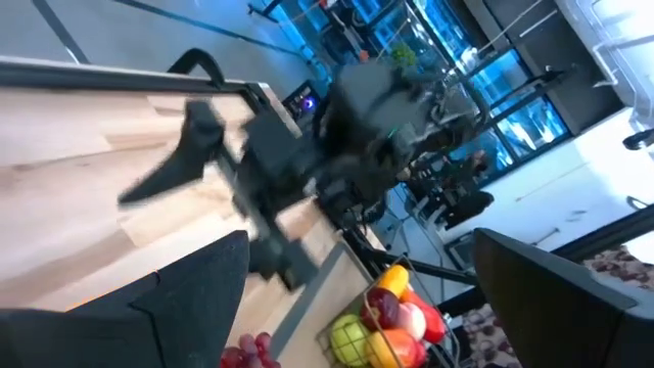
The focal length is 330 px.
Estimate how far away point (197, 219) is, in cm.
48.5
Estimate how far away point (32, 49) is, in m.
1.477
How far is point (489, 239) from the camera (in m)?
0.096
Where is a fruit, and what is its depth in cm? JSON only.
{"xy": [351, 332], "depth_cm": 53.4}
